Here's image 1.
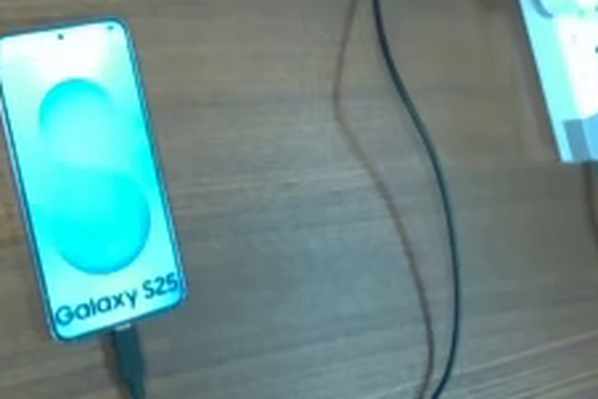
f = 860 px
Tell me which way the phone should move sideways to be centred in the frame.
right
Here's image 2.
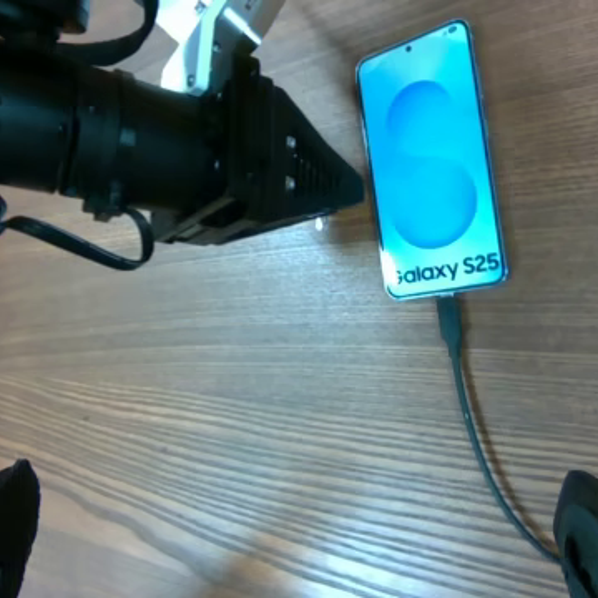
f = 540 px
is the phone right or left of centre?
right
